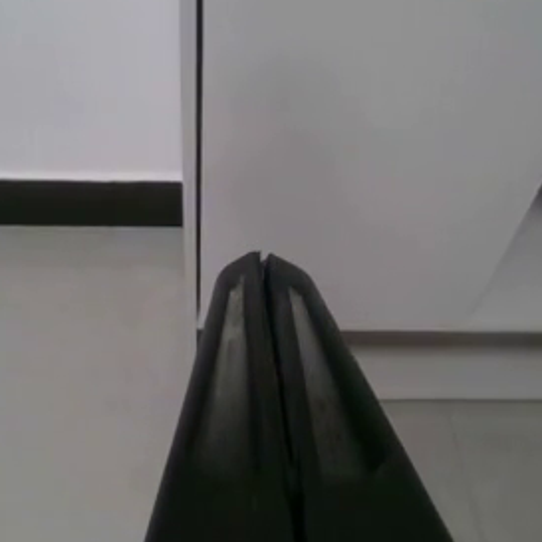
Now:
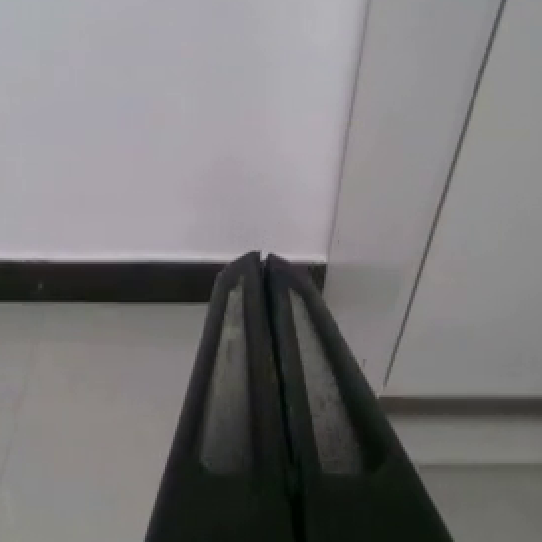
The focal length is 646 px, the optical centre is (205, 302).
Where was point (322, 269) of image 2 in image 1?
[177, 187]
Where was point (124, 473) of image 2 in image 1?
out of view
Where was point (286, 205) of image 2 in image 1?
[129, 117]
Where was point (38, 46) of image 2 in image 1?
out of view
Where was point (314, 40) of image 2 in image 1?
out of view
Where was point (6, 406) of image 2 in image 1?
out of view
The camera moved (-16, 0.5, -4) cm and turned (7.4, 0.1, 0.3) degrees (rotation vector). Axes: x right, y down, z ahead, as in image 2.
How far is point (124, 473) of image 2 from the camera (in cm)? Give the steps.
Same point in image 1: out of view, so can't triangulate
Depth by eye ~ 61.1 cm
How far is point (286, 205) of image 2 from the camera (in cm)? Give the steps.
Same point in image 1: (129, 117)
Lens distortion: small
Without the rotation = (129, 117) rotated by (-7.4, -0.1, -0.3) degrees = (129, 205)
Parallax in x = 129 - 286 = -157 px
Pixels from centre = 129 - 205 = -76 px
Depth = (focal length * move right - pixels from centre * move ahead) / parallax = (646 * (-16) - (-76) * (-4)) / (-157) = (-10336 - 304) / (-157) = -10640 / (-157) = 67.8 cm
